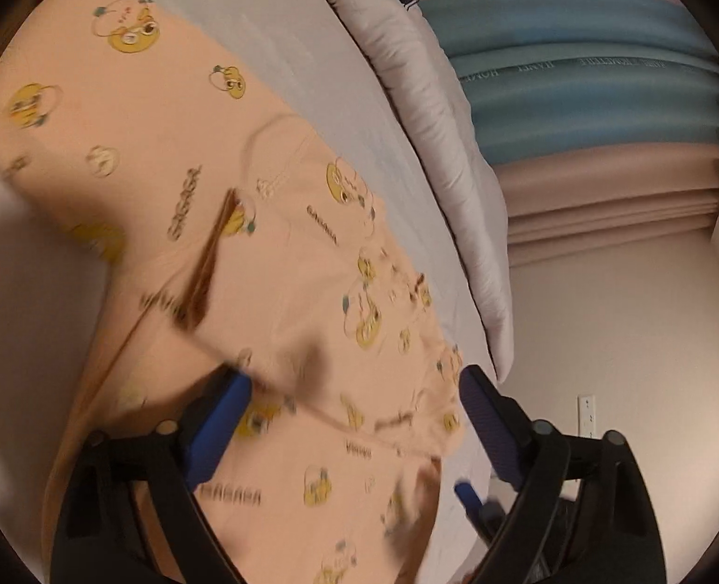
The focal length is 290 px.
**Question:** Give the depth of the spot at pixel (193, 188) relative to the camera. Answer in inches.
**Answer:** I'd say 4.1 in.

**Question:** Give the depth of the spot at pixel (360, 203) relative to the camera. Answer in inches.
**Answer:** I'd say 9.0 in.

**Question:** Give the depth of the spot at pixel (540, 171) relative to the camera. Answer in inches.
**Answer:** I'd say 42.2 in.

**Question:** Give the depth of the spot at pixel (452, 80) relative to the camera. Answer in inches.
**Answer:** I'd say 28.1 in.

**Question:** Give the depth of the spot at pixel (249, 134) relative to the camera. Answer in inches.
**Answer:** I'd say 5.3 in.

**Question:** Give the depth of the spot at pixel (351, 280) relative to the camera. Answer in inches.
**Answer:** I'd say 8.0 in.

